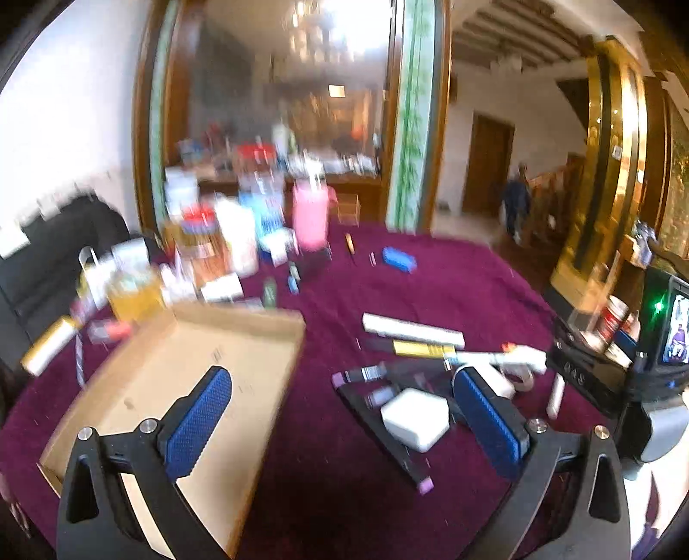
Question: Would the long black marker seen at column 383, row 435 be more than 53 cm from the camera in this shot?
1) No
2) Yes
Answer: 1) No

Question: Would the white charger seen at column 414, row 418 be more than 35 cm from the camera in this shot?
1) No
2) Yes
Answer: 1) No

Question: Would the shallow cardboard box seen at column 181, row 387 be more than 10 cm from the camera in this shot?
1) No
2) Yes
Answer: 2) Yes

